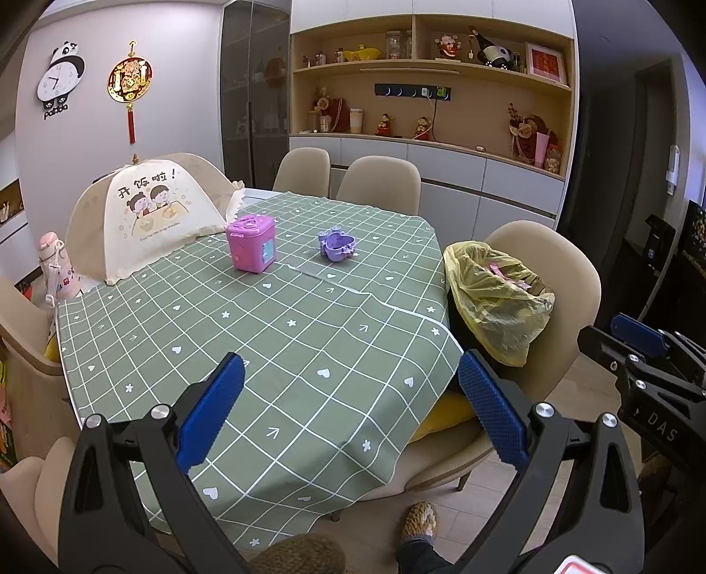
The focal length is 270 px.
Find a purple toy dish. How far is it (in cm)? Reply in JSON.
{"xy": [337, 244], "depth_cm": 57.2}
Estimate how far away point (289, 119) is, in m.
1.568
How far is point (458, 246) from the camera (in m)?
0.527
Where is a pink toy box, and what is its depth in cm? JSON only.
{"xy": [251, 243], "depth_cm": 46.1}
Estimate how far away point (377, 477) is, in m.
0.266
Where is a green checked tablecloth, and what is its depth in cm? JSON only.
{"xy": [264, 335], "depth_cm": 37.3}
